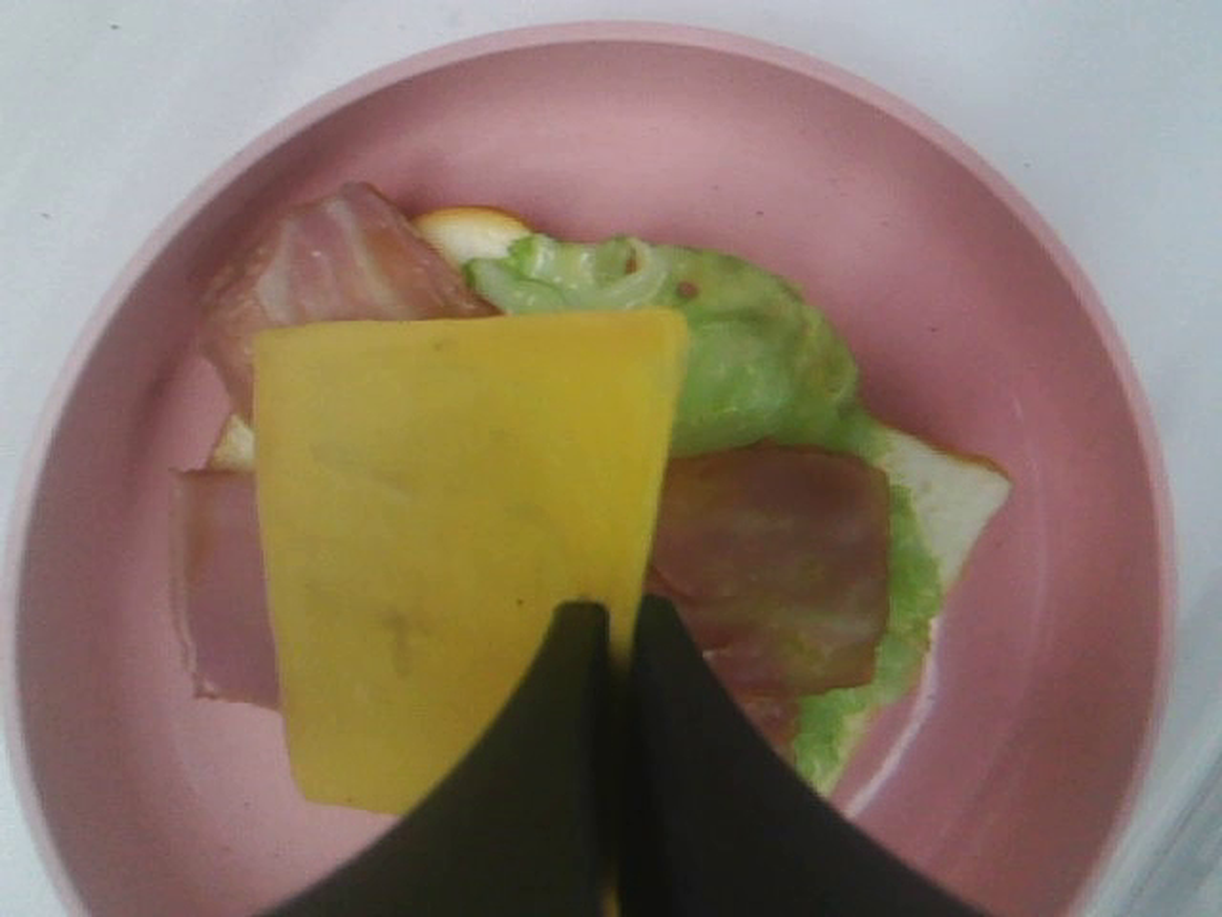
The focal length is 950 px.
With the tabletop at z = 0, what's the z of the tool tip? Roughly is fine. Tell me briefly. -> I'd estimate 8 centimetres.
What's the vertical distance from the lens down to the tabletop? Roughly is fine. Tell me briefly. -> The camera is at 20 centimetres.
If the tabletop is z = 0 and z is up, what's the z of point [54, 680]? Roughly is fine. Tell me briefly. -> It's 3 centimetres up.
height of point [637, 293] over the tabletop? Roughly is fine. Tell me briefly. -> It's 3 centimetres up.
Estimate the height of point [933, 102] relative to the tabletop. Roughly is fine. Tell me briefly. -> It's 0 centimetres up.
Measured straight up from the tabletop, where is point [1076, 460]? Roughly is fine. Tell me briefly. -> Its height is 2 centimetres.
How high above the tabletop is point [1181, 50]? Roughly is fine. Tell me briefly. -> It's 0 centimetres up.
